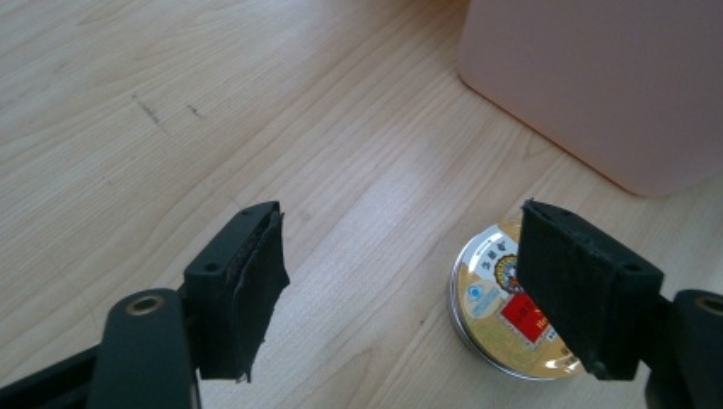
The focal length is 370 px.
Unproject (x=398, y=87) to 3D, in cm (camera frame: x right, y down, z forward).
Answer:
(2.3, -7.5, 23.7)

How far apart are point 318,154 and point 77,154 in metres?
0.143

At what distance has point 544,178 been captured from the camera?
212 millimetres

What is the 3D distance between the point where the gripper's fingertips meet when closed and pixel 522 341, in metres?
0.085

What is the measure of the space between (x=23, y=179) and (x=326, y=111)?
0.179 m

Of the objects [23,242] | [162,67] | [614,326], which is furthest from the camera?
[162,67]

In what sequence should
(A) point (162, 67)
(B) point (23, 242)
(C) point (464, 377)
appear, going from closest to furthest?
(C) point (464, 377)
(B) point (23, 242)
(A) point (162, 67)

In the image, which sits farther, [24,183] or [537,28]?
[24,183]

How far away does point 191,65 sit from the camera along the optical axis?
24.4 cm

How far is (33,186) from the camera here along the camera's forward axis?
8.23 inches

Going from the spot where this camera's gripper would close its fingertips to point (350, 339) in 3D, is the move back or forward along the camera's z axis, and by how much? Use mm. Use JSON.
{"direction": "forward", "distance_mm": 63}

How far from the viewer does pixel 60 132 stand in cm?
22.3

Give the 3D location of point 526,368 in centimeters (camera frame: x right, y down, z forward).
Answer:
(6.7, 6.7, 14.9)

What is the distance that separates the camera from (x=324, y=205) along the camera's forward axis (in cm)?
20.4

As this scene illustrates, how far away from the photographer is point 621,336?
7.1cm

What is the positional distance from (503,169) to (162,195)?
0.195 metres

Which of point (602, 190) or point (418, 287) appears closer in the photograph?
point (418, 287)

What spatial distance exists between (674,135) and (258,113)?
0.217 m

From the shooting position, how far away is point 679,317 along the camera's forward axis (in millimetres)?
61

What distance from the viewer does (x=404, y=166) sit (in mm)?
214

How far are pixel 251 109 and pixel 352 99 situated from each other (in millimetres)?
63

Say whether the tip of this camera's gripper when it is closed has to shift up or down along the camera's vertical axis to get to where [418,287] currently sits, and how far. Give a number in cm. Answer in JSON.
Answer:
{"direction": "down", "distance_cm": 3.4}

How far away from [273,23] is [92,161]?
5.79 inches

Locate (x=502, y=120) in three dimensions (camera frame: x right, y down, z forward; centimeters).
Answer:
(8.6, -5.2, 22.7)

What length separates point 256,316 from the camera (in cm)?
8.1

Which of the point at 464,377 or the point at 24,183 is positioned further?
the point at 24,183

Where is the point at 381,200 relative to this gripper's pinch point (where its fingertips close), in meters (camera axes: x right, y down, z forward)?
(0.001, -0.010, 0.092)
